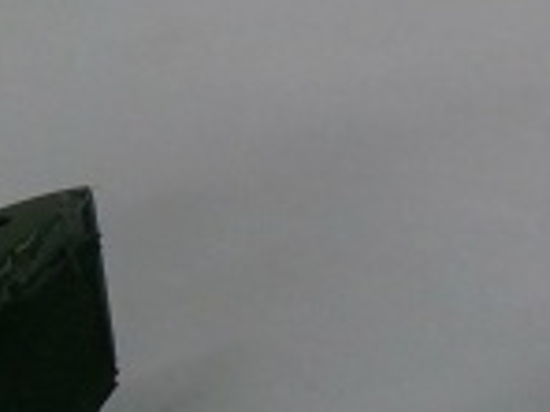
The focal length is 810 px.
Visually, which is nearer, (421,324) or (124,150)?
(421,324)

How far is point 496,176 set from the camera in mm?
137

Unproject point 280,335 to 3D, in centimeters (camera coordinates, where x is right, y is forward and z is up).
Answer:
(0.1, 12.4, -2.0)

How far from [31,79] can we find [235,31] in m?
0.037

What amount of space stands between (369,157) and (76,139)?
0.050 m

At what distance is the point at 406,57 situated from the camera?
0.152 metres

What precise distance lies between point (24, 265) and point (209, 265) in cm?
5.2

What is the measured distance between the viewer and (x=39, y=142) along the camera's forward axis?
0.477 feet

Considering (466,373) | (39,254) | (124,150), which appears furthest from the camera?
(124,150)

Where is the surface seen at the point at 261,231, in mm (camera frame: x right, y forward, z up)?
(-2, 134, -4)

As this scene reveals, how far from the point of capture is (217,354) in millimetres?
123

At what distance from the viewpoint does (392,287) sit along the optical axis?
0.127 m

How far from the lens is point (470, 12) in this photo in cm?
15.7

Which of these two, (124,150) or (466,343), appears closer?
(466,343)

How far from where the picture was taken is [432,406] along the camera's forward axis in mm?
117

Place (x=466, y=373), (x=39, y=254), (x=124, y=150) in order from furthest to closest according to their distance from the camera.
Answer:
1. (x=124, y=150)
2. (x=466, y=373)
3. (x=39, y=254)

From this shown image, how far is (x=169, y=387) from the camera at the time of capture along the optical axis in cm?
12.1

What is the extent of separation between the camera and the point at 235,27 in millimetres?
158

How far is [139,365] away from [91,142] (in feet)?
0.138

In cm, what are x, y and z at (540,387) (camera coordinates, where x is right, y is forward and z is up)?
(4.0, 11.7, -2.8)

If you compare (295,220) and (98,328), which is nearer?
(98,328)

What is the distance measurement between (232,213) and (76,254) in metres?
0.050
